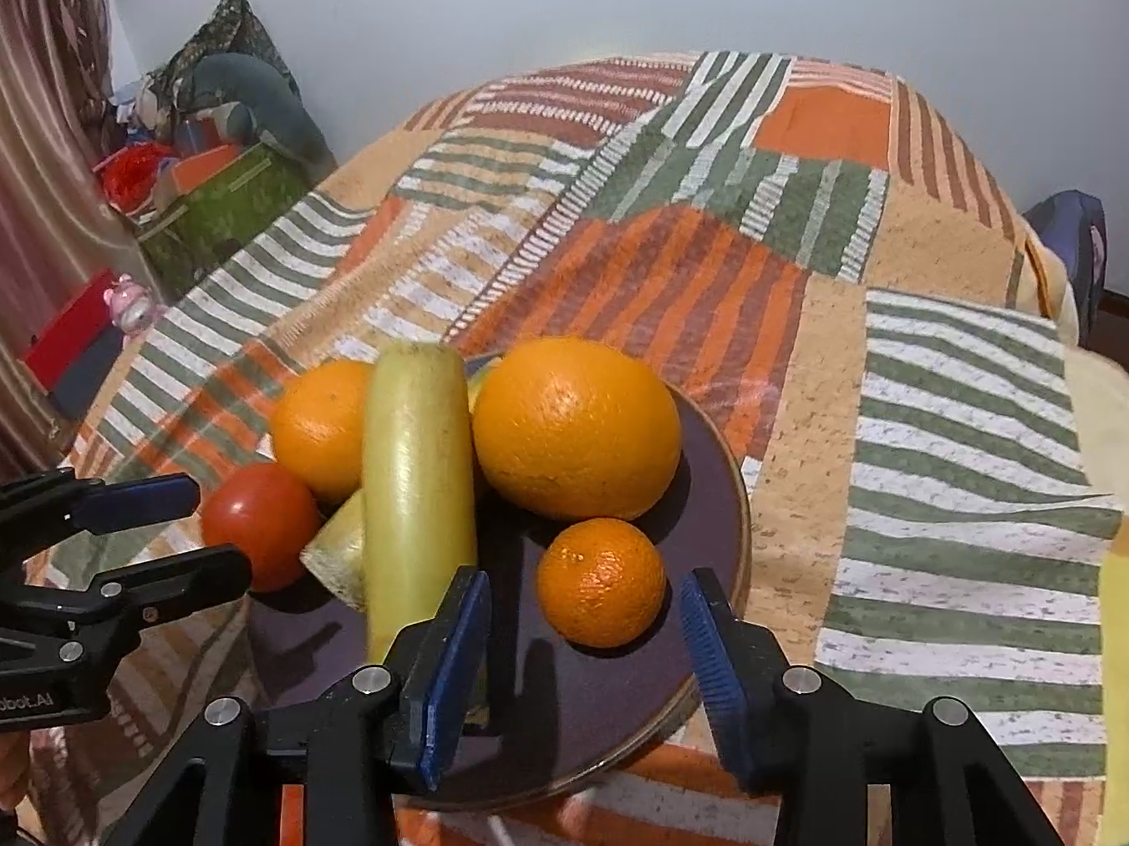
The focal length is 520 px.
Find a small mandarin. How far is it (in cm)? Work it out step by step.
Pixel: (602, 583)
Edge pixels: (553, 628), (650, 539)
Apparent size = √((650 - 553)² + (628 - 539)²) = 132 px
True size ≈ 3.7 cm
Distance from the camera = focal length × true size / apparent size = 520 × 3.7 / 132 = 14.6 cm
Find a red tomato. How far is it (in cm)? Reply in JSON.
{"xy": [263, 523], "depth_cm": 15.4}
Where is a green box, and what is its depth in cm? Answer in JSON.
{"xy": [213, 214], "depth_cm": 102.3}
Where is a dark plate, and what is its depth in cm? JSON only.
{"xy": [714, 473], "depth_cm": 16.9}
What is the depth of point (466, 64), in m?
1.02
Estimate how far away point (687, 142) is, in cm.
36.6
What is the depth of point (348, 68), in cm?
103.5
